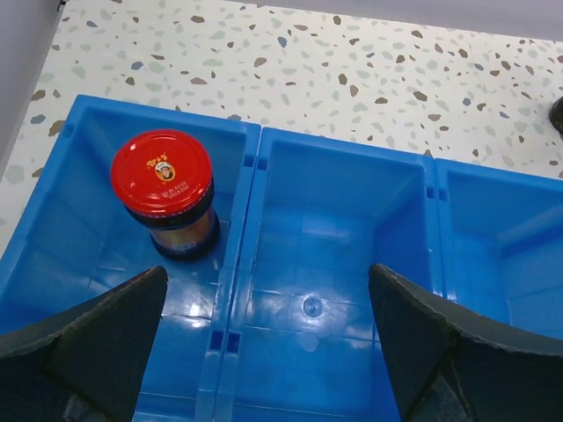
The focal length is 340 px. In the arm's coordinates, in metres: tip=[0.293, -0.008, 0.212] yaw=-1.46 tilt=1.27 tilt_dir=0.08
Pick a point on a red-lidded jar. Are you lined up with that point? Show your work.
Red-lidded jar: pixel (161, 171)
Where the gripper would land if lowered vertically: (253, 325)
Error right in the picture ≈ -0.069 m
Error up in the picture ≈ 0.082 m
Picture right, in the arm's axes = (cos(yaw), sin(yaw)) = (cos(-1.46), sin(-1.46)) = (0.111, -0.994)
Picture up, in the arm's axes = (-sin(yaw), cos(yaw)) = (0.994, 0.111)
Move = error right * picture right + error up * picture up = -0.069 * (0.111, -0.994) + 0.082 * (0.994, 0.111) = (0.074, 0.078) m
New position = tip + move = (0.293, -0.008) + (0.074, 0.078) = (0.367, 0.070) m
Length of the move = sqrt(0.074^2 + 0.078^2) = 0.108 m
Lined up (within 0.02 m)? 0.108 >= 0.02, so no
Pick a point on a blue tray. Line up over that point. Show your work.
Blue tray: pixel (76, 245)
Where the gripper would land if lowered vertically: (253, 325)
Error right in the picture ≈ -0.152 m
Error up in the picture ≈ 0.055 m
Picture right, in the arm's axes = (cos(yaw), sin(yaw)) = (cos(-1.46), sin(-1.46)) = (0.111, -0.994)
Picture up, in the arm's axes = (-sin(yaw), cos(yaw)) = (0.994, 0.111)
Move = error right * picture right + error up * picture up = -0.152 * (0.111, -0.994) + 0.055 * (0.994, 0.111) = (0.038, 0.157) m
New position = tip + move = (0.293, -0.008) + (0.038, 0.157) = (0.331, 0.149) m
Length of the move = sqrt(0.038^2 + 0.157^2) = 0.162 m
Lined up before the move (within 0.02 m)? 0.162 >= 0.02, so no
